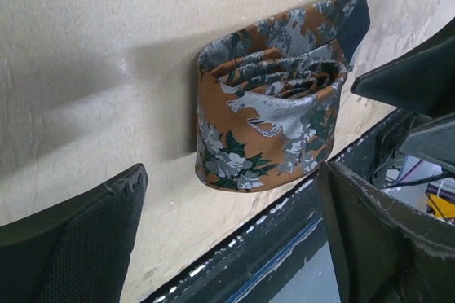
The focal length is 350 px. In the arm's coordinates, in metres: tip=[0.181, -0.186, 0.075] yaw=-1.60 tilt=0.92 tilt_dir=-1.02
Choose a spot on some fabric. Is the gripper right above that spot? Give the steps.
Fabric: at (274, 67)
Going straight down, the gripper lands at: (150, 125)
Gap right in the picture ≈ 0.079 m
Gap up in the picture ≈ 0.021 m
Picture right, in the arm's axes = (cos(yaw), sin(yaw)) = (cos(-1.60), sin(-1.60)) = (-0.029, -1.000)
Picture up, in the arm's axes = (-sin(yaw), cos(yaw)) = (1.000, -0.029)
Move = gap right × picture right + gap up × picture up = 0.079 × (-0.029, -1.000) + 0.021 × (1.000, -0.029) = (0.019, -0.080) m
Goal = tip + move = (0.181, -0.186) + (0.019, -0.080) = (0.200, -0.266) m
Distance to move = √(0.019² + (-0.080)²) = 0.082 m
Lined up (within 0.02 m)? 0.082 ≥ 0.02, so no
